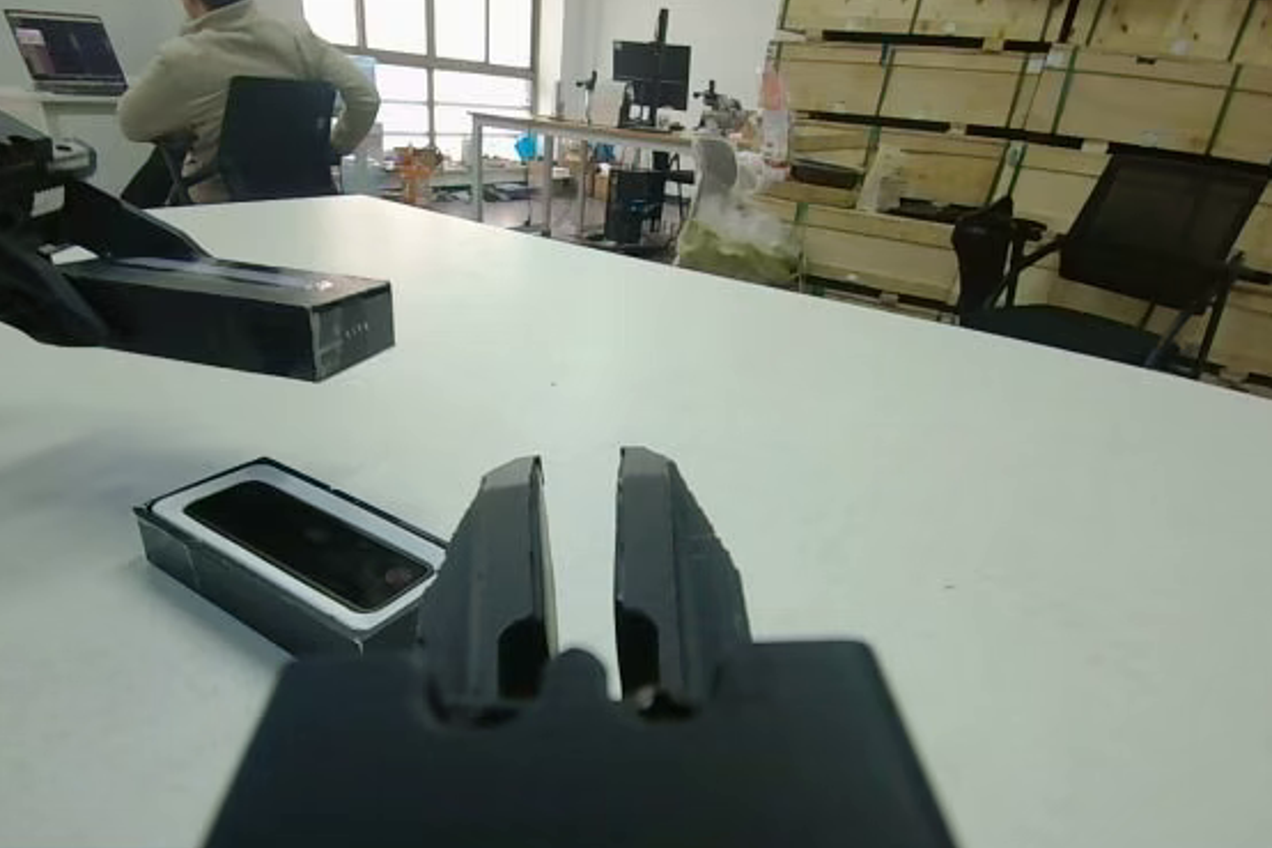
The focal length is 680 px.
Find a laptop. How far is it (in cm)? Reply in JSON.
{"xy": [67, 51], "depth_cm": 220.9}
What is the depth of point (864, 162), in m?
2.653
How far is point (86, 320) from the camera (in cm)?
25.1
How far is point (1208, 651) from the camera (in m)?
0.238
